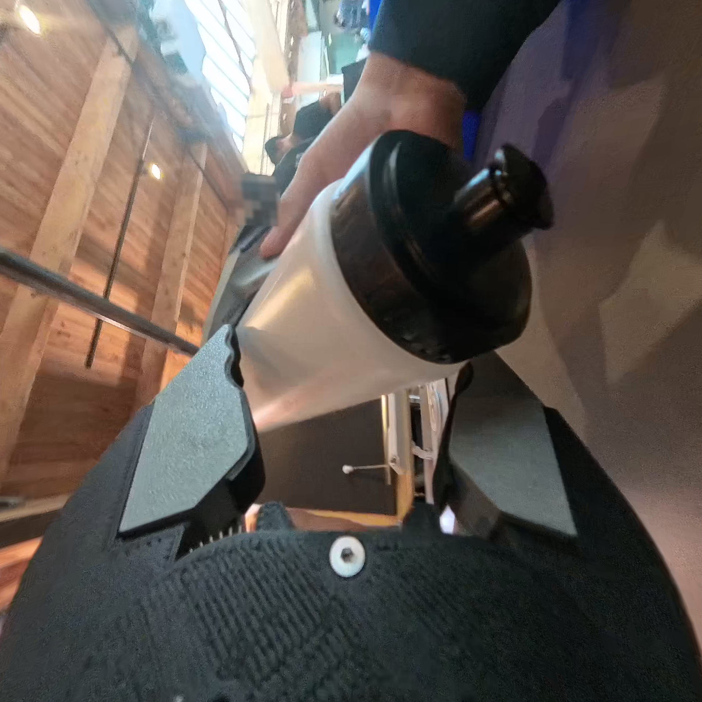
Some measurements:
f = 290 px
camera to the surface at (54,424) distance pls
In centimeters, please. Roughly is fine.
The surface at (54,424) sits 238cm from the camera.
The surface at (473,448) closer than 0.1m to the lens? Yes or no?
Yes
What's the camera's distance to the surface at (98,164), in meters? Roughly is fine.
Relative to the camera, the surface at (98,164) sits at a depth of 2.54m.
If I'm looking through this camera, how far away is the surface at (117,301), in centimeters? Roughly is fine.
From the lens, the surface at (117,301) is about 300cm away.
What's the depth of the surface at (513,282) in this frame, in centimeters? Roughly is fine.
Relative to the camera, the surface at (513,282) sits at a depth of 8cm.
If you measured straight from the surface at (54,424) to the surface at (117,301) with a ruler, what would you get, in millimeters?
As the crow flies, the surface at (54,424) to the surface at (117,301) is 1266mm.
